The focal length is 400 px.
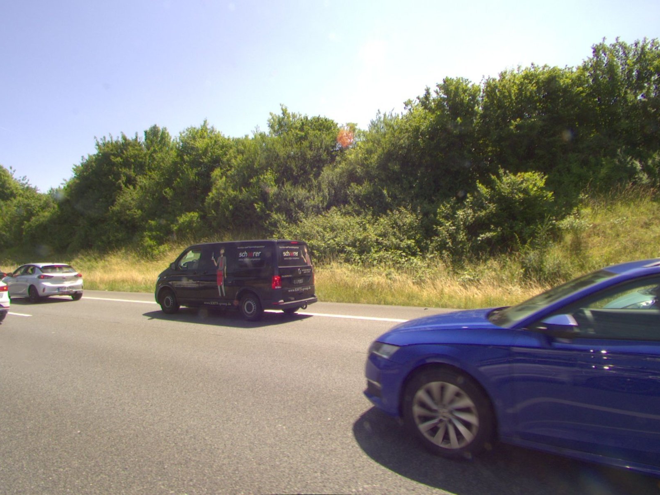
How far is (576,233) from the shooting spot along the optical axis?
53.2ft

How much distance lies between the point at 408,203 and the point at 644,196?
9778 millimetres

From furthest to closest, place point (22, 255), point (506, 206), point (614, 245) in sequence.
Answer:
point (22, 255)
point (506, 206)
point (614, 245)

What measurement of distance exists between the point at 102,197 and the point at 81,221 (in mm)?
2851

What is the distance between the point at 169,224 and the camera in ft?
98.6

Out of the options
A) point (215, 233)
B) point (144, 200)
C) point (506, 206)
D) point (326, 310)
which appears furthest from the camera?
point (144, 200)

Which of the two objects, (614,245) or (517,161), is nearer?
(614,245)

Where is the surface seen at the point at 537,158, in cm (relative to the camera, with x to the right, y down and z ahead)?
(1048, -434, 2121)

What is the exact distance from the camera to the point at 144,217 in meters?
32.5

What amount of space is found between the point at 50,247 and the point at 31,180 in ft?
101

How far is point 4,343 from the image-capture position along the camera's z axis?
706 centimetres

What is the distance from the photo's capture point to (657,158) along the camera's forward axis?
18.2 meters

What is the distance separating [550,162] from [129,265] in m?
27.2

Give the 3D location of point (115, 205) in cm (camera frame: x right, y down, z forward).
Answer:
(-1843, -349, 3392)

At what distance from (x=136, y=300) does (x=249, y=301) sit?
726 cm

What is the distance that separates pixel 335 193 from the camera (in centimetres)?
2605

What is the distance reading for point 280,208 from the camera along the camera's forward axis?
26109mm

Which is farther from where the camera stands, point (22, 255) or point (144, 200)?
point (22, 255)

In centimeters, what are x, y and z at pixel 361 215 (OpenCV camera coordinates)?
(170, -165, 2195)

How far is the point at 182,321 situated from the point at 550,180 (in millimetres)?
18546

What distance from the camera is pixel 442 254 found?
1757 centimetres

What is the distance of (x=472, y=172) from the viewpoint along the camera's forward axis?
22.7 meters
